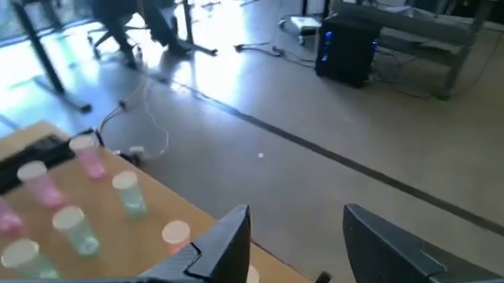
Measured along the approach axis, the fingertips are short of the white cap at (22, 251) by 12.9 cm.
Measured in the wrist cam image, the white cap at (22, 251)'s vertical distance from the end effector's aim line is 11.4 cm down.
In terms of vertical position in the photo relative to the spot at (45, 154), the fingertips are further down.
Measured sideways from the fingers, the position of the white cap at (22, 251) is 24.3 cm to the left.
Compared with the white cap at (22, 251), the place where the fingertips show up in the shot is higher.
